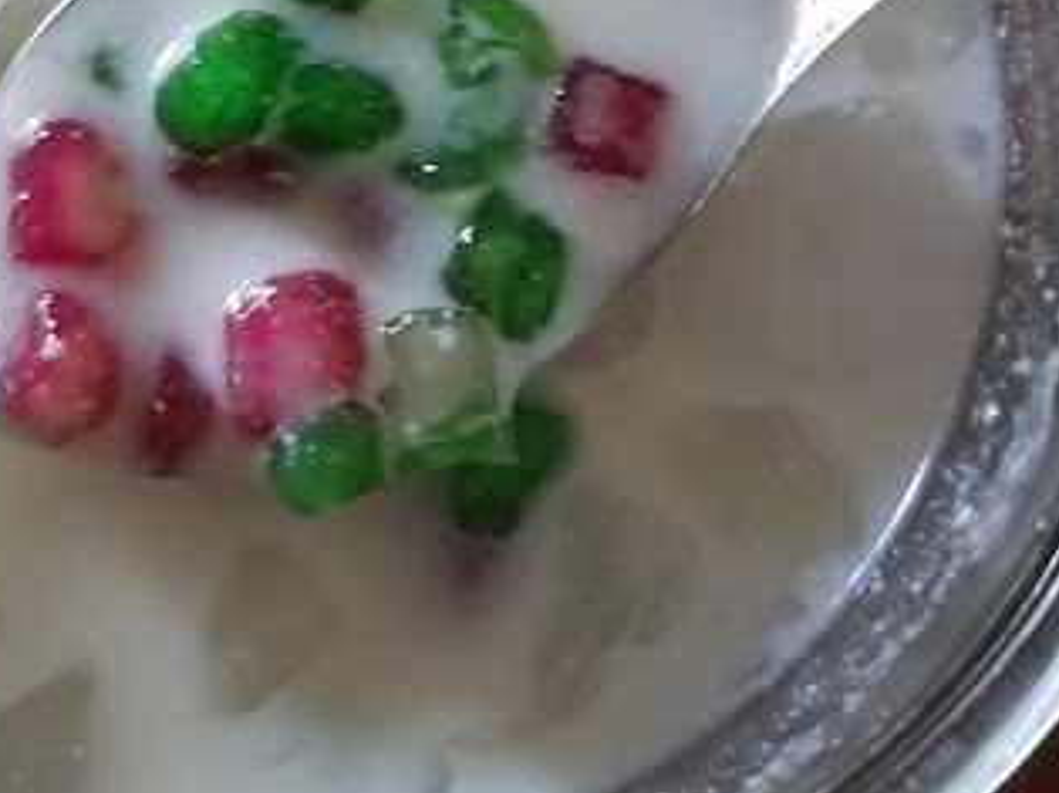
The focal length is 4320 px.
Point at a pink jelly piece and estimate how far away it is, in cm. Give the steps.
Pixel: (291, 349)
Edges: (237, 423), (338, 275)
Size in pixels = sqrt((338 - 237)^2 + (423 - 275)^2) = 179 px
Actual size ≈ 1.3 cm
Depth = focal length * actual size / size in pixels = 4320 * 1.3 / 179 = 31.4 cm
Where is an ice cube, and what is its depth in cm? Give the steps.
Pixel: (827, 254)
Edges: (669, 322), (959, 200)
Size in pixels = sqrt((959 - 669)^2 + (322 - 200)^2) = 315 px
Actual size ≈ 2.5 cm
Depth = focal length * actual size / size in pixels = 4320 * 2.5 / 315 = 34.3 cm
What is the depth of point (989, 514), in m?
0.34
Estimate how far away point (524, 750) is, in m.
0.34
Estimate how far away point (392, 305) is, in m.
0.32
